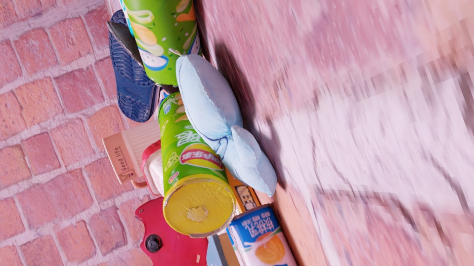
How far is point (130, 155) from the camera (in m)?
0.733
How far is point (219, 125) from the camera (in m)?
0.408
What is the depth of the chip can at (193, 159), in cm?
52.1
